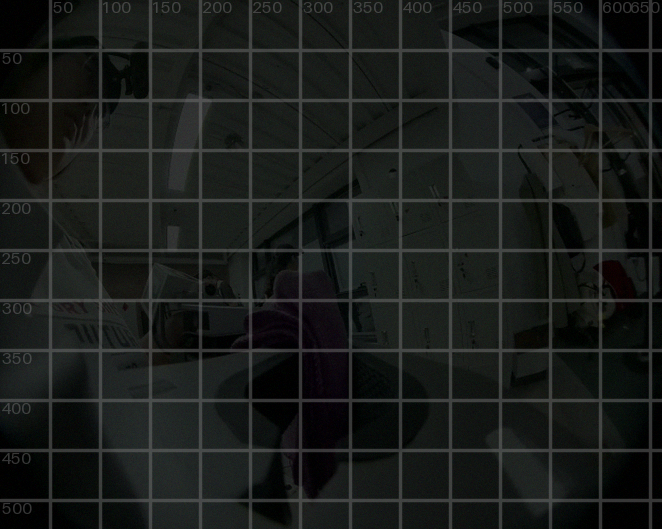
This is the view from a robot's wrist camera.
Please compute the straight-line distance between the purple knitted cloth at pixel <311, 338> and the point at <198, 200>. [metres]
3.01m
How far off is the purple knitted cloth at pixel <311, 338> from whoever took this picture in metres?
0.08m
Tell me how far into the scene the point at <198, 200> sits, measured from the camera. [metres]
1.98m
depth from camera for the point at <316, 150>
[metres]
1.82m
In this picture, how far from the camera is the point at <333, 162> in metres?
1.90m
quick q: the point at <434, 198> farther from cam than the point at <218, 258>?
nope
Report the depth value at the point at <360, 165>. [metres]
1.74m
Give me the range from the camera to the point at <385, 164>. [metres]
1.57m
